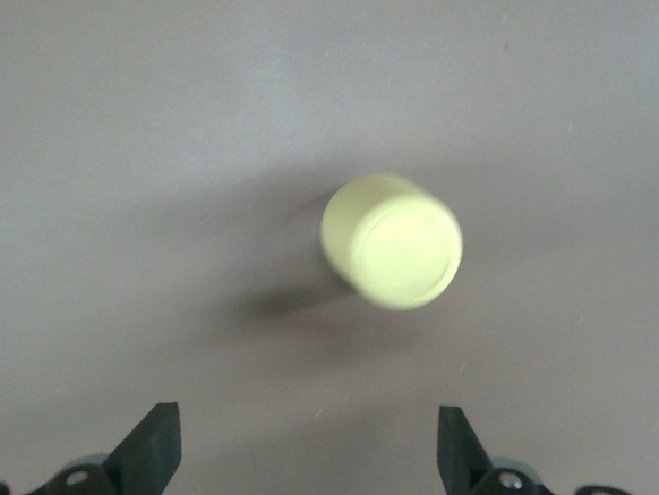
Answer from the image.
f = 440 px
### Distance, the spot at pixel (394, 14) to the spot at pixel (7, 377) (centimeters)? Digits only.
34.5

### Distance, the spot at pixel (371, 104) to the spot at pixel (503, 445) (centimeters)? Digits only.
27.0

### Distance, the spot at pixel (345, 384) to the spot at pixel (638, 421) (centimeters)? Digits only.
23.6

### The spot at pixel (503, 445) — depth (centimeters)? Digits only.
32.9

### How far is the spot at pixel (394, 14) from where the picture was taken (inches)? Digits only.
10.6

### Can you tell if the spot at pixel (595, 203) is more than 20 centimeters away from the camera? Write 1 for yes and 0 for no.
1

